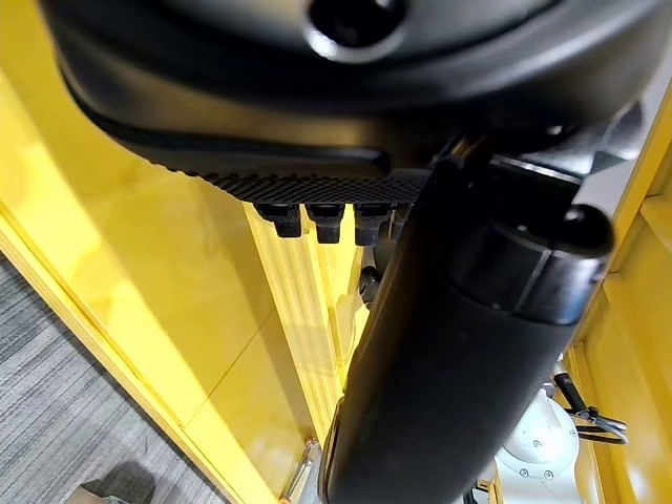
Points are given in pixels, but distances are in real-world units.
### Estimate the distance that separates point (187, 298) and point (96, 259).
19.0 centimeters.

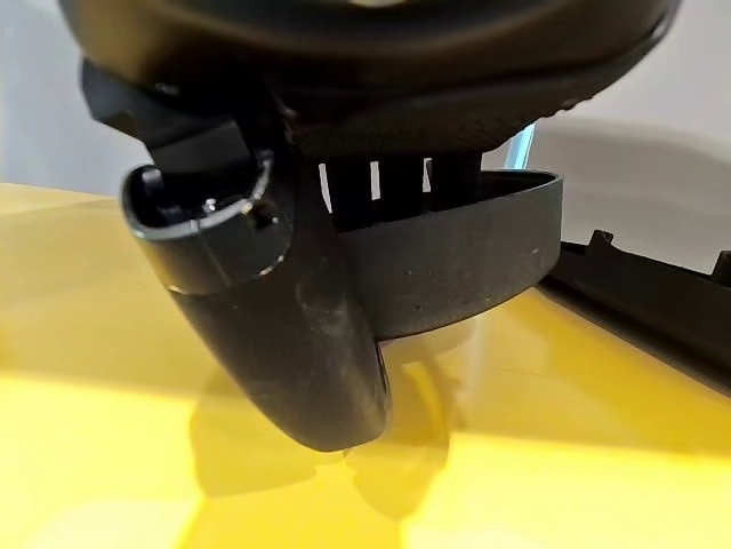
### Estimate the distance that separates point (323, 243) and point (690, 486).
16.7 centimeters.

